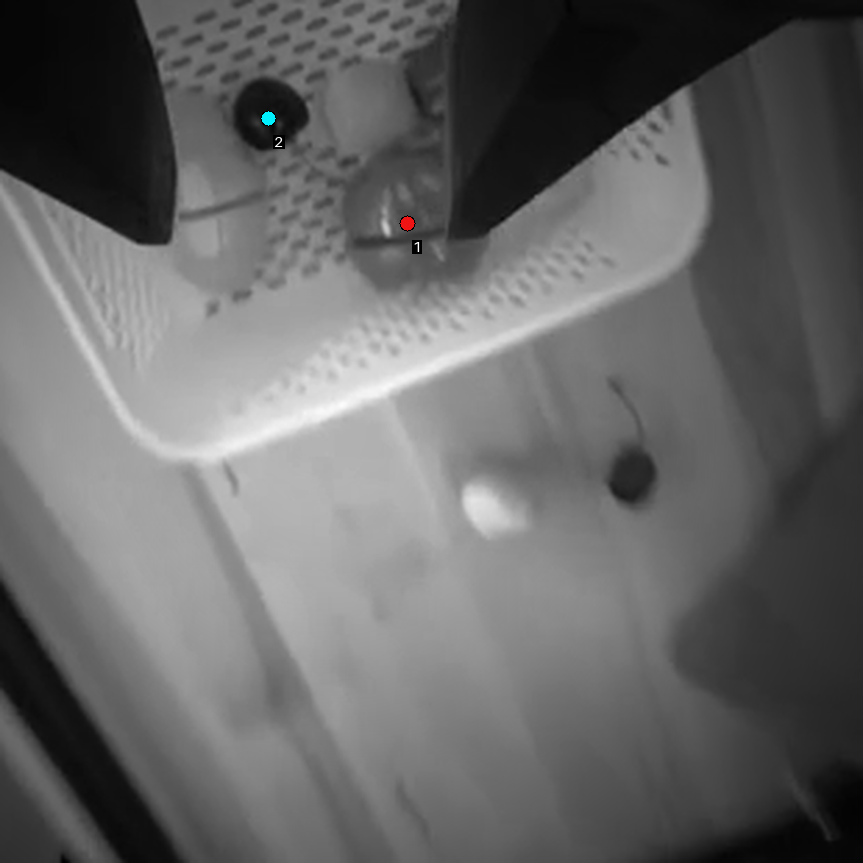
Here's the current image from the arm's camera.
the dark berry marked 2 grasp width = 2.4 cm.
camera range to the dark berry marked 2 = 31.8 cm.
